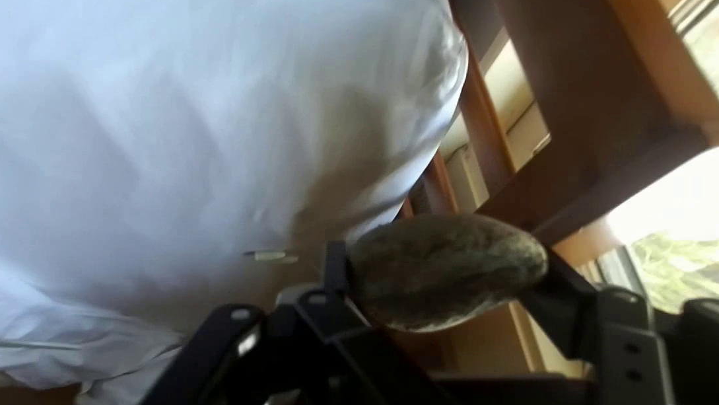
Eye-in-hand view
<question>how much further back is the surface at x=410, y=174 compared to the surface at x=211, y=363</question>
<answer>approximately 0.341m</answer>
<question>So how far is the surface at x=61, y=164 from the surface at x=211, y=363?</question>
<answer>approximately 0.281m</answer>
<question>I'm checking: the surface at x=35, y=349 further than 0.3m from the camera?</question>
<answer>yes</answer>
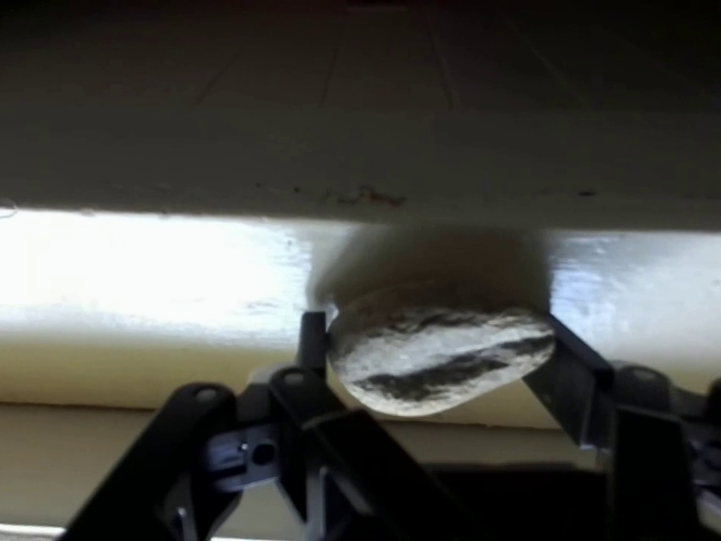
<question>So how far is the surface at x=399, y=286 from the surface at x=641, y=284?</question>
<answer>approximately 0.068m</answer>
<question>I'm checking: the surface at x=641, y=284 further than 0.065m from the camera?</question>
<answer>yes</answer>
